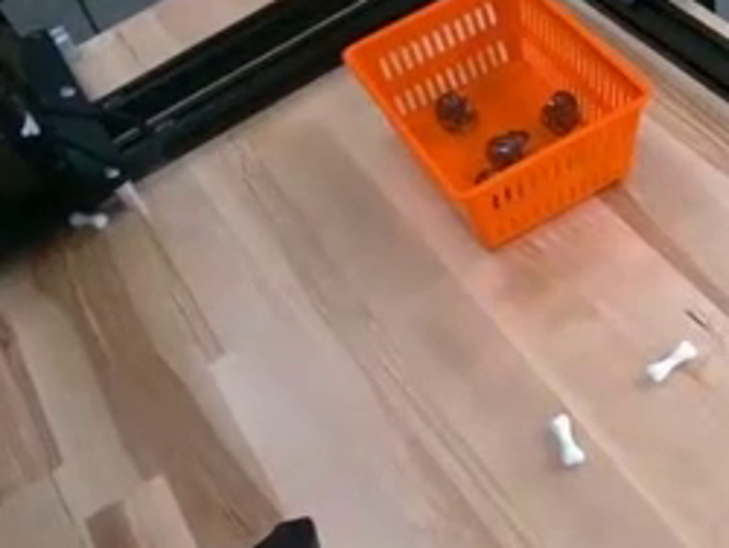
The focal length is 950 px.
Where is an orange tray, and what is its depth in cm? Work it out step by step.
Location: (491, 45)
Edge pixels: (424, 158), (589, 34)
Size in pixels = sqrt((589 - 424)**2 + (158 - 34)**2) = 206 px
Actual size ~ 11.6 cm
Depth = focal length * actual size / size in pixels = 950 * 11.6 / 206 = 53.5 cm
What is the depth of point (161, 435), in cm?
48.3
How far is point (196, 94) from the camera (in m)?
0.621
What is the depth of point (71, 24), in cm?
238.0
